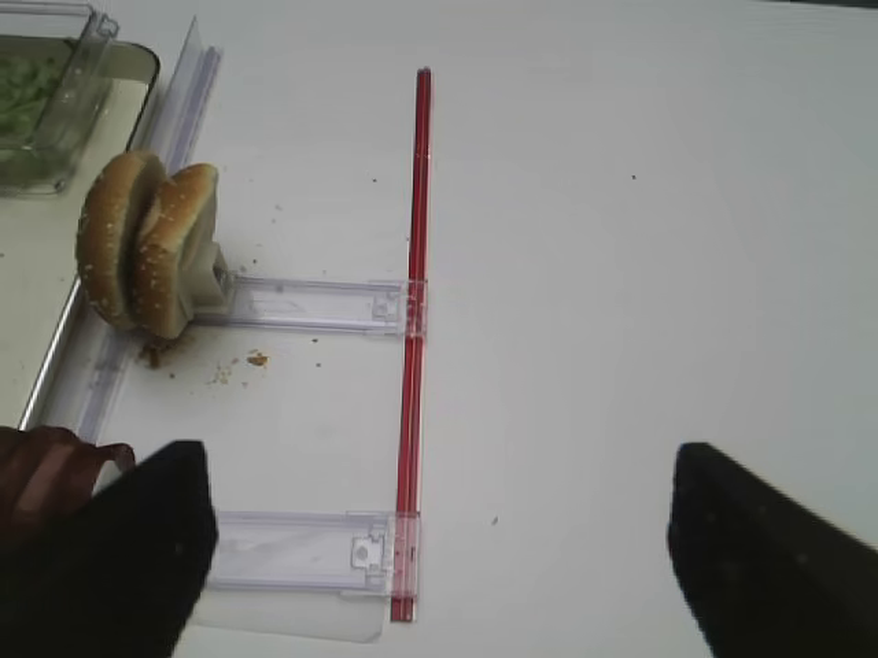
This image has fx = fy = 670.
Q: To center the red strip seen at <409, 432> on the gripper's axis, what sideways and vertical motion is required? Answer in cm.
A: 1.6 centimetres left; 11.9 centimetres down
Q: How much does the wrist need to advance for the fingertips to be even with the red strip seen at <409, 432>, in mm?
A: About 210 millimetres
